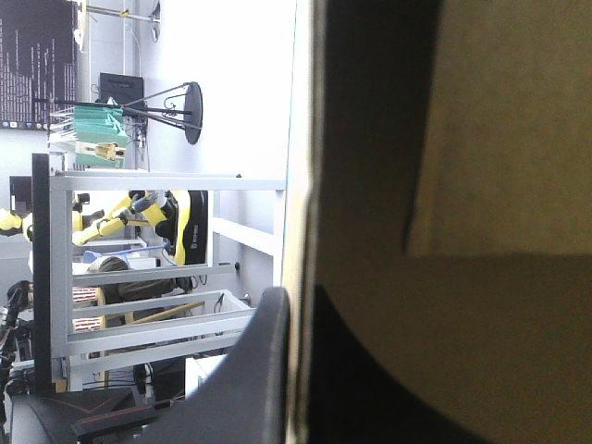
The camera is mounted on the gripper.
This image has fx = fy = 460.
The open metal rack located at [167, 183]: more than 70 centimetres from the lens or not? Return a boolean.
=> true
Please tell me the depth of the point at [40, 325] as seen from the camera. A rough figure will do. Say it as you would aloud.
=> one hundred forty-four centimetres
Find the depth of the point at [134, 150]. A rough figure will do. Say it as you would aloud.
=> four hundred fifty-six centimetres
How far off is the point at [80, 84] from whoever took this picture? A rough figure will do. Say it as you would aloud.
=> four hundred twenty-five centimetres
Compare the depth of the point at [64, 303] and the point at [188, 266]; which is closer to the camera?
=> the point at [64, 303]
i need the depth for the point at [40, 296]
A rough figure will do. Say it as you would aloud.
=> one hundred forty-three centimetres
